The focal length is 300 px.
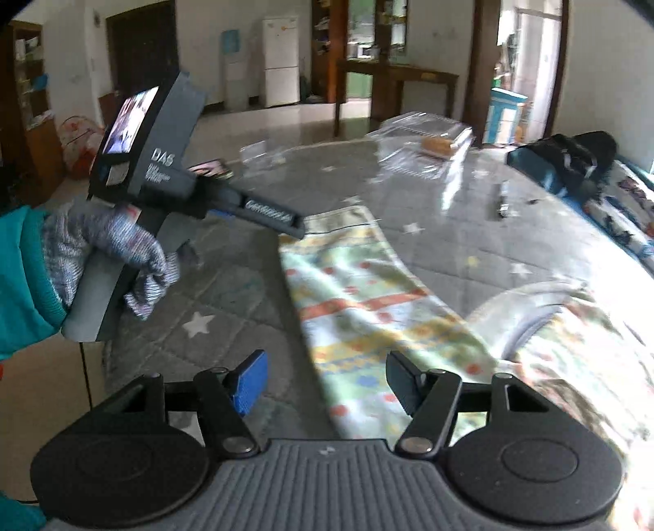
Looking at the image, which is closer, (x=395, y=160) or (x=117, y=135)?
(x=117, y=135)

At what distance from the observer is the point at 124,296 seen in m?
0.177

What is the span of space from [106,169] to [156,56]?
15.202 feet

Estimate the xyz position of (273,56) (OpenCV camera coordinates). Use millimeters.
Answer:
(-715, -3011, 3171)

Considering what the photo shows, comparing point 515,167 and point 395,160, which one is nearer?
point 395,160

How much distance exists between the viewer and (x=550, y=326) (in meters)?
0.220

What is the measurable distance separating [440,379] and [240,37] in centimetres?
460.1

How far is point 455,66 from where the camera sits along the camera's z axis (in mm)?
1906

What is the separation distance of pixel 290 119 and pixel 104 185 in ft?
11.874

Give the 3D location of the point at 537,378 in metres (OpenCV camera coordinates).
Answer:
(0.158, 0.072, 0.180)

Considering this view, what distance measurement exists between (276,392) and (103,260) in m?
0.140

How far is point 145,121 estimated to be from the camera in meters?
0.125

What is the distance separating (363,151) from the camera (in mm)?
492

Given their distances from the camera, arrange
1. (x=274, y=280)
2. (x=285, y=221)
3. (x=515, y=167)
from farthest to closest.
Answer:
(x=515, y=167) > (x=274, y=280) > (x=285, y=221)

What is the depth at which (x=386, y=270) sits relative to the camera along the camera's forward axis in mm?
271

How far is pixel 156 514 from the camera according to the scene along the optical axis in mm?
32

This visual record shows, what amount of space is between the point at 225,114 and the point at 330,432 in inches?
172.49

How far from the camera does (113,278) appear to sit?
0.528ft

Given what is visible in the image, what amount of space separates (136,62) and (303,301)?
475.8 cm

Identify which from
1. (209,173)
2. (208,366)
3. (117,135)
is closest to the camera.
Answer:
(117,135)

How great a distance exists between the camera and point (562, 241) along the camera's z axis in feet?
1.061

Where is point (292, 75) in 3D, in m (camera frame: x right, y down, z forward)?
(-0.474, -2.844, 3.450)

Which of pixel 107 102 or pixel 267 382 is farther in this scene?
pixel 107 102
